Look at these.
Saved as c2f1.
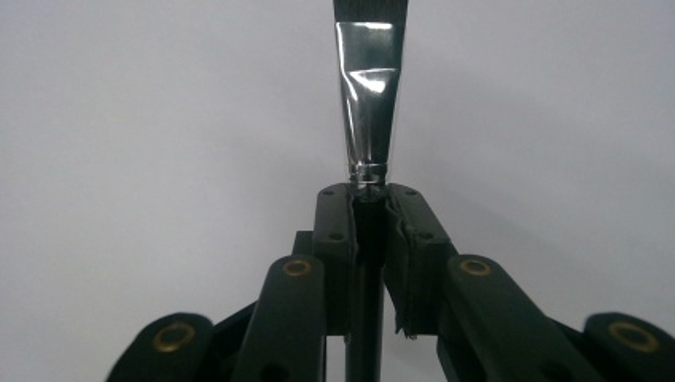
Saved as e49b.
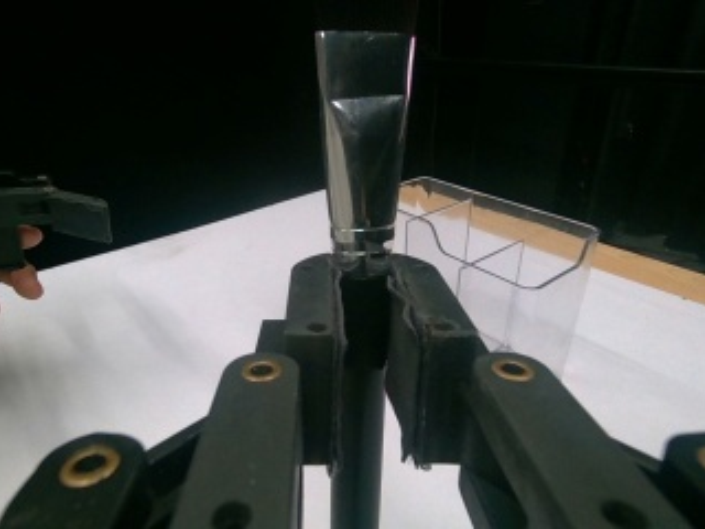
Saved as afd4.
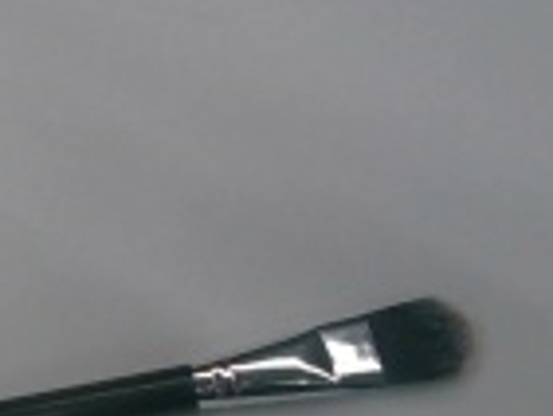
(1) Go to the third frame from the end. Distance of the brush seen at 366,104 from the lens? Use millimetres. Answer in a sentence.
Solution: The brush seen at 366,104 sits about 78 millimeters away.
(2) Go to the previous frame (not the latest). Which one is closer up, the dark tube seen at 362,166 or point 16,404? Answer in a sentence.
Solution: The dark tube seen at 362,166 is nearer.
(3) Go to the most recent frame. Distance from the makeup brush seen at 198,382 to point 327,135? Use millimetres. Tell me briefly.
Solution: Estimated: 80 millimeters.
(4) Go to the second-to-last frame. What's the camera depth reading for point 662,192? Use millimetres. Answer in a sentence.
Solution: The depth is 1923 millimeters.
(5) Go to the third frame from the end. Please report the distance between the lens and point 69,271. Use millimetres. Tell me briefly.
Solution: 171 millimeters from the camera.
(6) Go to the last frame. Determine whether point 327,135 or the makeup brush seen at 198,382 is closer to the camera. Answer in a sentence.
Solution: Pretty sure it's the makeup brush seen at 198,382.
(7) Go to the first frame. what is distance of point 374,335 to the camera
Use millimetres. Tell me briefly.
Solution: Roughly 93 millimeters.
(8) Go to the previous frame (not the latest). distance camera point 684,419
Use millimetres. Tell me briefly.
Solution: 279 millimeters from the camera.
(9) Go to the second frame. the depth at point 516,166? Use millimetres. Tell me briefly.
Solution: Close to 1638 millimeters.
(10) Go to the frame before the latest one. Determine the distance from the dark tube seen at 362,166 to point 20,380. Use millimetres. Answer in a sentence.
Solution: It comes to 323 millimeters.
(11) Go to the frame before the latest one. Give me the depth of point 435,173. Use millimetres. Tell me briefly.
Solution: About 1612 millimeters.
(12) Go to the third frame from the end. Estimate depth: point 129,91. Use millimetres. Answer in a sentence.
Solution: It's about 187 millimeters away.
